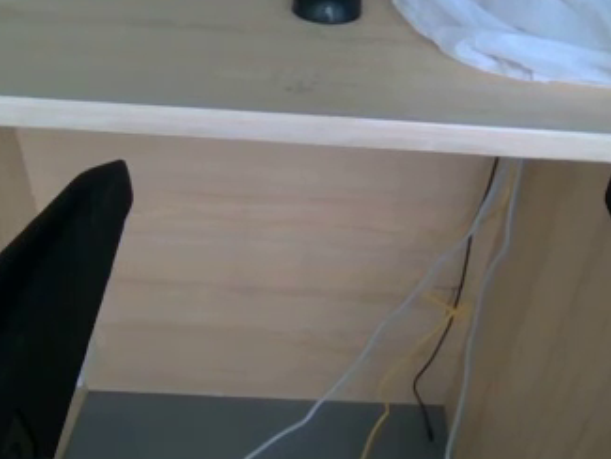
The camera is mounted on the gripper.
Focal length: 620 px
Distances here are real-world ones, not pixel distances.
### Straight-line distance, the point at (384, 458) to the point at (350, 162)? Answer in a sentence.
The distance is about 0.617 metres.

### Checking: how far is the point at (202, 123) from my camera right now? Tell me briefly.
Roughly 0.346 metres from the viewpoint.

### Distance from camera: which is greater, the point at (405, 407) or the point at (350, 162)? Answer in a sentence.
I think the point at (405, 407).

### please estimate depth for the point at (438, 279)
Answer in a sentence.
The camera is 1.052 metres from the point at (438, 279).

